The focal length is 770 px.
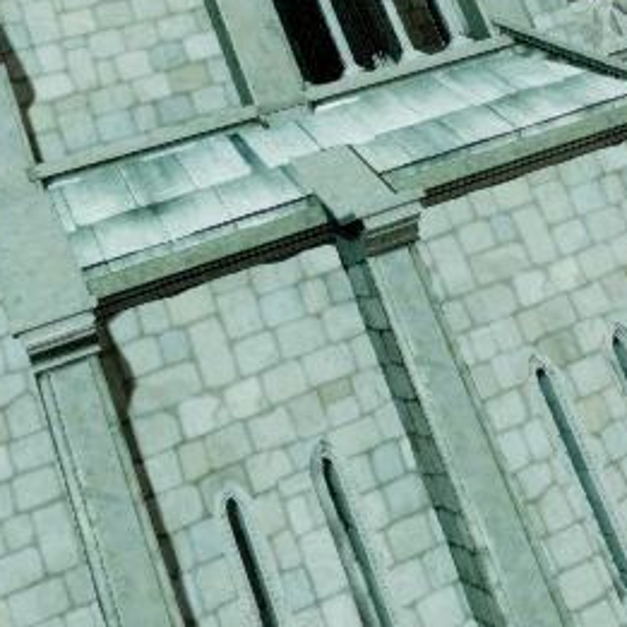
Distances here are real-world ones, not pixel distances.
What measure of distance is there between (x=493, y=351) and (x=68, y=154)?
488 cm

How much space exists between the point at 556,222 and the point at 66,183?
5.21m

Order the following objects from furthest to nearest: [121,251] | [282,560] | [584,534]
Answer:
[584,534], [282,560], [121,251]

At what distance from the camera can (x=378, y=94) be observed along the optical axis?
8.77m

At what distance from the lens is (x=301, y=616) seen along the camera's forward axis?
739cm

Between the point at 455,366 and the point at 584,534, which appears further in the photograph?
the point at 584,534

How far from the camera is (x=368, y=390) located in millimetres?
7776

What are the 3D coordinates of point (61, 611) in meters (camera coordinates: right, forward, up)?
(-2.43, 7.67, -2.75)

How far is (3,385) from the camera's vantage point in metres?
7.61

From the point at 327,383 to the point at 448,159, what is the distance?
8.51 ft

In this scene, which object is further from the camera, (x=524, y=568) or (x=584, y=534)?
(x=584, y=534)

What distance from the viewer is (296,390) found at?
7.54m

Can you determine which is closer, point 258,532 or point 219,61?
point 258,532

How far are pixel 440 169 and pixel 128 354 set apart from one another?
365 cm

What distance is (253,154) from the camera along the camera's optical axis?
7.93 meters

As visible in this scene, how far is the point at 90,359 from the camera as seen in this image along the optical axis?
20.9 feet

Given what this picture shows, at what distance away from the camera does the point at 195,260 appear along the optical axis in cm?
711

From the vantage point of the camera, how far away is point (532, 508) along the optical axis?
820 centimetres

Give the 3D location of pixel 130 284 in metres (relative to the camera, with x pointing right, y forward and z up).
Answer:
(-1.67, 6.90, 0.28)

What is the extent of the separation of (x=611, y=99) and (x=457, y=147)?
1.95 meters

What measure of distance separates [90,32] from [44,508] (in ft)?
16.7

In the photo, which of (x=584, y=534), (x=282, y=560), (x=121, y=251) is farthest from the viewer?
(x=584, y=534)

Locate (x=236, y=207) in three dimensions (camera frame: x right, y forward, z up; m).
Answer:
(-0.76, 7.36, 1.04)
